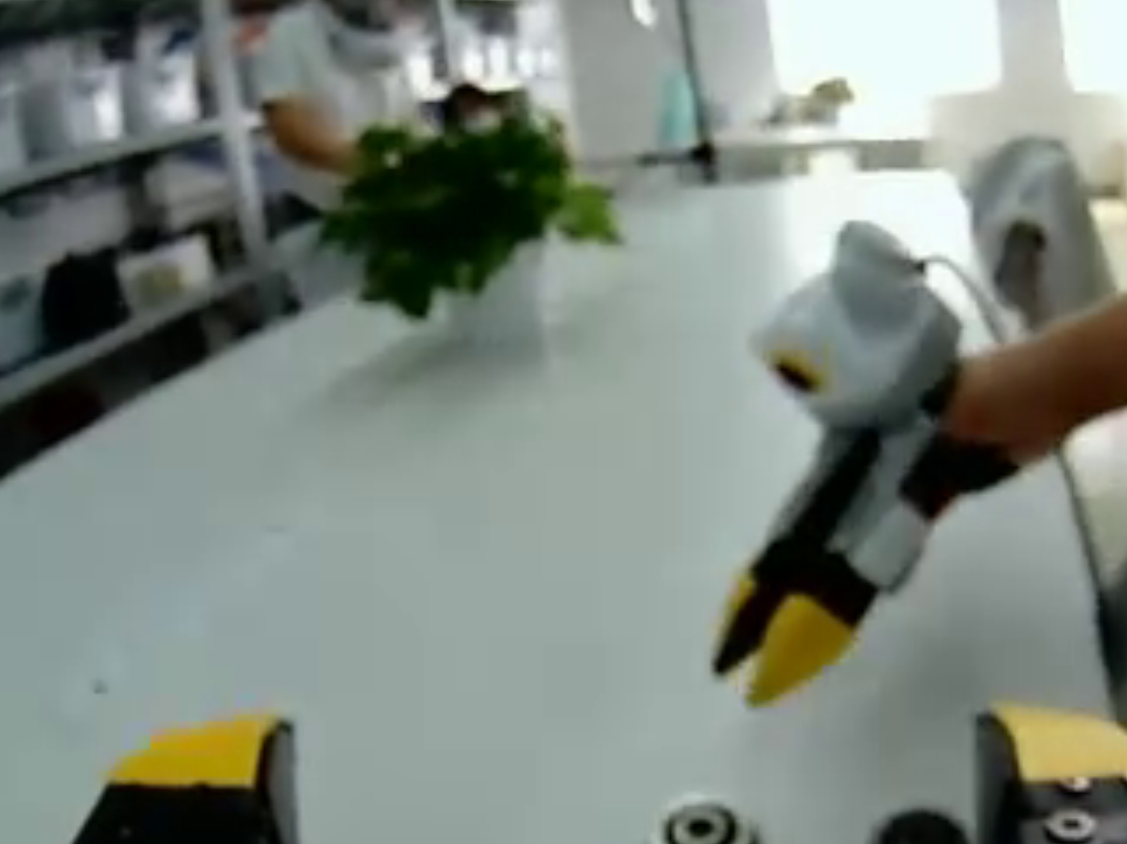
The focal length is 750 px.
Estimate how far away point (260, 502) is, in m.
0.619
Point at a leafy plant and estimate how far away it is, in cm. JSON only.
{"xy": [439, 208], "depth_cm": 81.4}
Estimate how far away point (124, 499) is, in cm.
65.7
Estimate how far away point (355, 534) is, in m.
0.550
